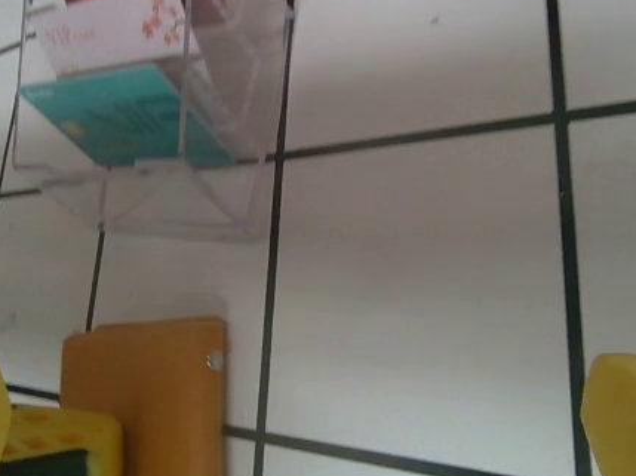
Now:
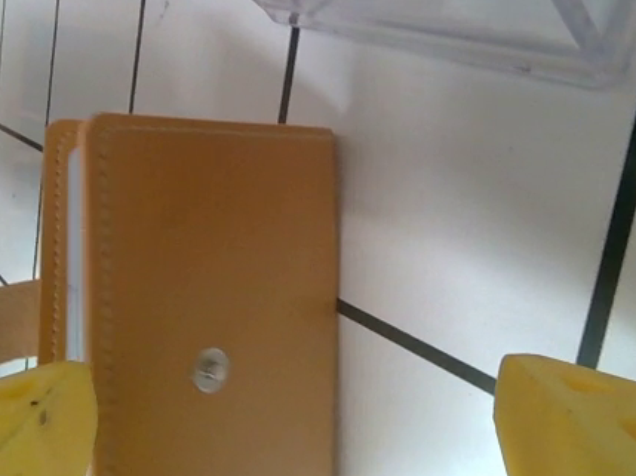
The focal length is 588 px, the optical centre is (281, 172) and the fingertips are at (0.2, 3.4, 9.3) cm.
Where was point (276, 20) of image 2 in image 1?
[90, 227]
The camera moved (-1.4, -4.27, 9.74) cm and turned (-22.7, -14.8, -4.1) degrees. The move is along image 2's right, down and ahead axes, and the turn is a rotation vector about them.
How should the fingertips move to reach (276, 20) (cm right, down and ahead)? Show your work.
In image 1: (90, 227)
Lens distortion: small
With the camera's turn undone = (90, 227) rotated by (22.7, 14.8, 4.1) degrees = (250, -18)
Parallax in y = -18 - 20 = -38 px
Pixels from centre = -18 - 172 = -190 px
Depth = (focal length * move down - pixels from centre * move ahead) / parallax = (588 * (-4.27) - (-190) * 9.74) / (-38) = (-2510.76 - (-1850.6)) / (-38) = -660.16 / (-38) = 17.4 cm
Right of the camera = (x - centre x) * depth / focal length = (276 - 281) * 17.4 / 588 = -0.1 cm
Down from the camera = (y - centre y) * depth / focal length = (20 - 172) * 17.4 / 588 = -4.5 cm
From the fingertips = (right, down, depth) - fingertips = (-0.1, -4.5, 17.4) - (0.2, 3.4, 9.3) = (-0.3, -7.9, 8.1) cm
Would closing now pinch that exact spot? no
